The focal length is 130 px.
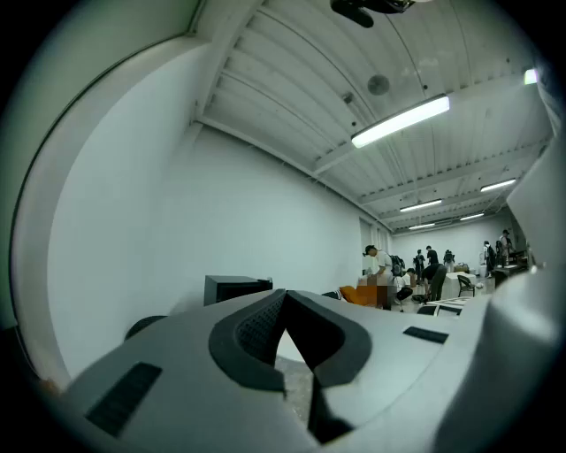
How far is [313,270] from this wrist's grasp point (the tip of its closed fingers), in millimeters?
2088

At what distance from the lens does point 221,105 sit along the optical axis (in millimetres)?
1215

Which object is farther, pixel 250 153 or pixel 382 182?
pixel 382 182

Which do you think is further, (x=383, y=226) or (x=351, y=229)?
(x=383, y=226)

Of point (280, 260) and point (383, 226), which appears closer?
point (280, 260)

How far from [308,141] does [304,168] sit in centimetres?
44.3

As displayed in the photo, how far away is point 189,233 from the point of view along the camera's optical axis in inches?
44.95

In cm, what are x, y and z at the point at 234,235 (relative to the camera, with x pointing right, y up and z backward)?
(-55.9, -12.5, -141.5)

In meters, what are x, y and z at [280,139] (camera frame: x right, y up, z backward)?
(-0.071, 1.256, -1.778)

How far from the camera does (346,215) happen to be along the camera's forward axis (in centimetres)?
298.7

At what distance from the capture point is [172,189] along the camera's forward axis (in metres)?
1.081

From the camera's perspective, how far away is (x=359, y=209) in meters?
3.573

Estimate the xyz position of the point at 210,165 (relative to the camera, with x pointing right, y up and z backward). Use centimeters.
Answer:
(-86.7, 69.1, -136.3)

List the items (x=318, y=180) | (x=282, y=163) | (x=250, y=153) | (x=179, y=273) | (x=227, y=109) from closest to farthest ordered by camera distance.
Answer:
1. (x=179, y=273)
2. (x=227, y=109)
3. (x=250, y=153)
4. (x=282, y=163)
5. (x=318, y=180)

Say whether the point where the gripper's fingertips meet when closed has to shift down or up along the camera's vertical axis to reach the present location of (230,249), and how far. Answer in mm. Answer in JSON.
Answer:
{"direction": "down", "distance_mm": 211}

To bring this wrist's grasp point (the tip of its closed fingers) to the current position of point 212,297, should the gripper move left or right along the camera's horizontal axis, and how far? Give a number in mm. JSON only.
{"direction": "left", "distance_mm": 493}

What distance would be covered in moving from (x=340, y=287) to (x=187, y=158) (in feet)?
10.432

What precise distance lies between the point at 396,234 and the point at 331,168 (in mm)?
5634

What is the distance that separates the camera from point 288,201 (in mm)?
1973

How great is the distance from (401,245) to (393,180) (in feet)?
15.093

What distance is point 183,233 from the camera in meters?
1.107

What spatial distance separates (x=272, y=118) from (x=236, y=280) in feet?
6.089

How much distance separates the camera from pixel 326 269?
2.237 metres

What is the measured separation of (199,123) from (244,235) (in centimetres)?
152.6

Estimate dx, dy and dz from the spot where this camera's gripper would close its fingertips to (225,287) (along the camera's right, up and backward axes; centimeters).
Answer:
(-39.3, -34.6, -65.4)

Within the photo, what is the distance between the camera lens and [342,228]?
277.3 centimetres

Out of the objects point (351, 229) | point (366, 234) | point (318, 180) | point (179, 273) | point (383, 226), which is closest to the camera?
point (179, 273)
